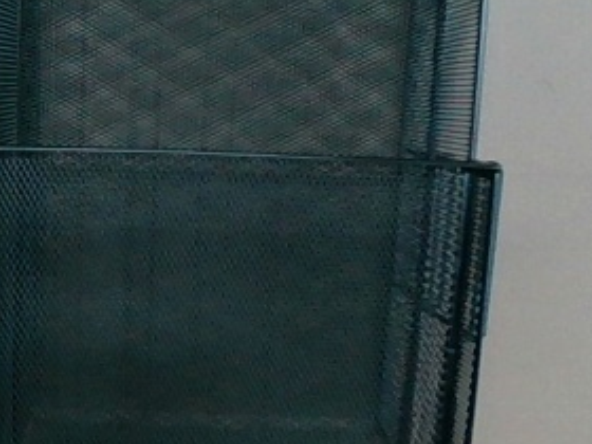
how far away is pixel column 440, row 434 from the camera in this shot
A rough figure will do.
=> 45 centimeters
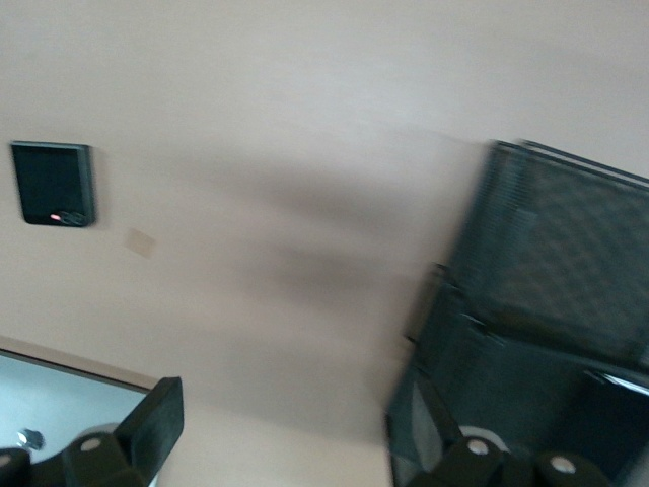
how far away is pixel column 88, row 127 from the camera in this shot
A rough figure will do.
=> 39 centimeters
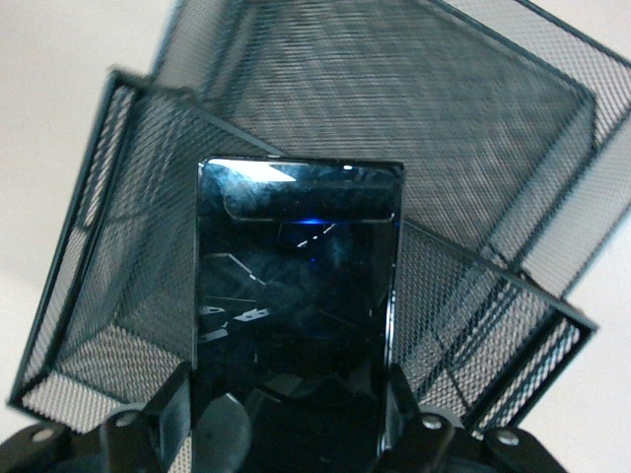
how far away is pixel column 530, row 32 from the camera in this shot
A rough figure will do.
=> 28 centimeters
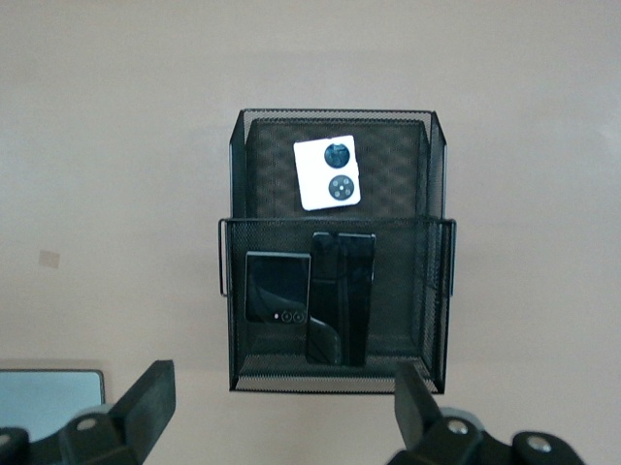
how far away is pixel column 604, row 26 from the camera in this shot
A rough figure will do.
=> 52 centimeters
